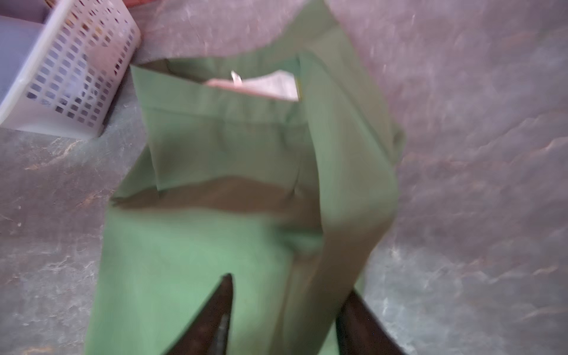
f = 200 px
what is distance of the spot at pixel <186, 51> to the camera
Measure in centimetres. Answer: It's roughly 30.9 centimetres from the lens.
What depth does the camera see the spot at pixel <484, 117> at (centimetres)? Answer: 17.7 centimetres or so.
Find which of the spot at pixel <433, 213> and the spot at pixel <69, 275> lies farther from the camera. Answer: The spot at pixel <69, 275> lies farther out.
